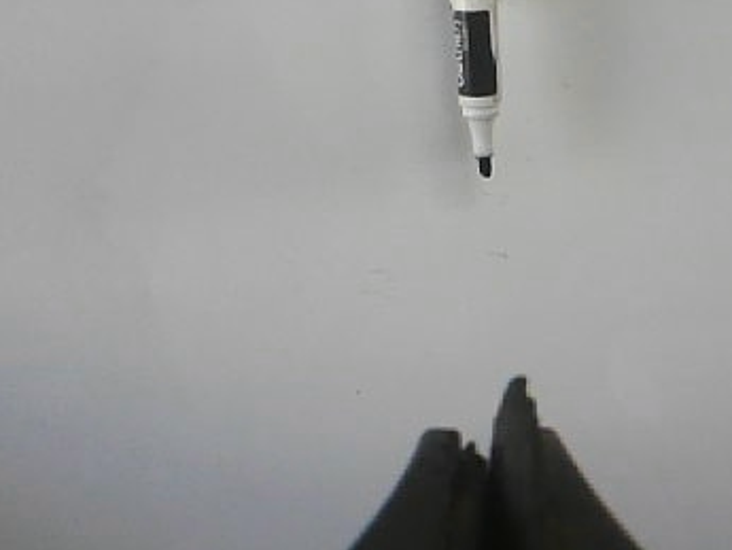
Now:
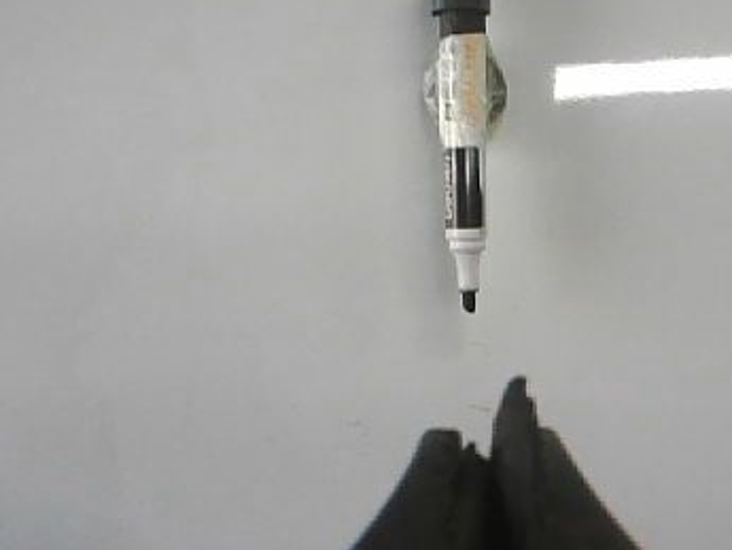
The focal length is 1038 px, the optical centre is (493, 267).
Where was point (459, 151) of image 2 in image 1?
[469, 16]
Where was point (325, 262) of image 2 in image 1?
[335, 119]
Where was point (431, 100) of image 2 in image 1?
out of view
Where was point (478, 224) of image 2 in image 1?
[491, 91]
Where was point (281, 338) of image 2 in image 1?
[297, 194]
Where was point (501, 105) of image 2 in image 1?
out of view
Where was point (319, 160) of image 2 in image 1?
[320, 13]
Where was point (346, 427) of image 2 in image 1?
[368, 275]
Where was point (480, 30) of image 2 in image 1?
out of view
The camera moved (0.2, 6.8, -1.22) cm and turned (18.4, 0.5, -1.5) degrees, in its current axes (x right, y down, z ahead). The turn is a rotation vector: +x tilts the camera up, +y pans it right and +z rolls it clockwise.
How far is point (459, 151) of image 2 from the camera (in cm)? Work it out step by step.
In image 1: (469, 16)
Lens distortion: small
With the camera's turn undone = (469, 16) rotated by (-18.4, -0.5, 1.5) degrees = (463, 354)
Parallax in y = 354 − 151 = 203 px
Pixels from centre = 354 − 267 = 87 px
Depth = (focal length × move down − pixels from centre × move ahead) / parallax = (1038 × 6.8 − 87 × (-1.22)) / 203 = (7058.4 − (-106.14)) / 203 = 7164.54 / 203 = 35.3 cm
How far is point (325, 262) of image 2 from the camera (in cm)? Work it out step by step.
In image 1: (335, 119)
Lens distortion: small
With the camera's turn undone = (335, 119) rotated by (-18.4, -0.5, 1.5) degrees = (324, 451)
Parallax in y = 451 − 262 = 189 px
Pixels from centre = 451 − 267 = 184 px
Depth = (focal length × move down − pixels from centre × move ahead) / parallax = (1038 × 6.8 − 184 × (-1.22)) / 189 = (7058.4 − (-224.48)) / 189 = 7282.88 / 189 = 38.5 cm
